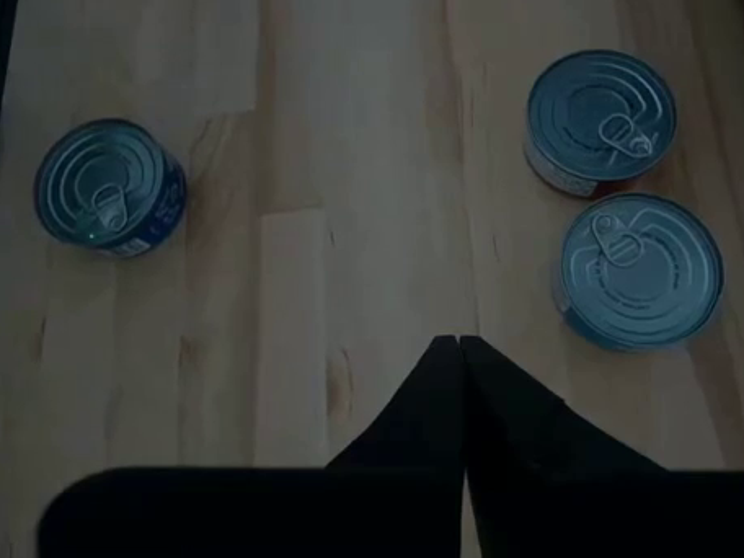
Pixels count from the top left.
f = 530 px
- the silver-lidded tin at pixel (601, 106) distance from viewpoint (inches): 12.2
- the blue-sided tin at pixel (111, 177) real width (inches): 3.6
- the silver-lidded tin at pixel (601, 106) physical width (inches): 3.5
